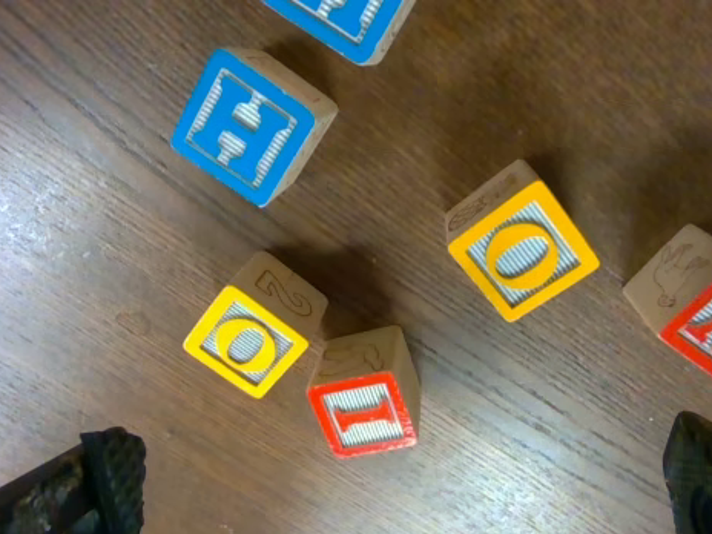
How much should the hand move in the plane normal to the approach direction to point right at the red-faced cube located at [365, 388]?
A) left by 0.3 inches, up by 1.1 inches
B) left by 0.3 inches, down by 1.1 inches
B
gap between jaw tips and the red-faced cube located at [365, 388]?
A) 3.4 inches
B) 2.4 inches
B
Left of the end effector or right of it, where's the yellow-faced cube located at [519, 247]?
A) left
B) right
B
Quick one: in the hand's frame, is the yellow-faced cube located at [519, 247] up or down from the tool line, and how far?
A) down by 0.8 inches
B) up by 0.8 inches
B
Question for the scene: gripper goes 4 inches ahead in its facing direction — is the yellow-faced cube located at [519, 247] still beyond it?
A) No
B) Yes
A
